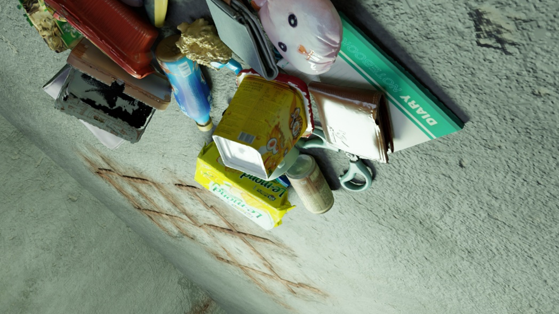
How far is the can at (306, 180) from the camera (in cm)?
89.7
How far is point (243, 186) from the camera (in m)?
1.058
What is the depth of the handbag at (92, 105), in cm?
105.7
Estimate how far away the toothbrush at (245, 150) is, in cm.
94.3
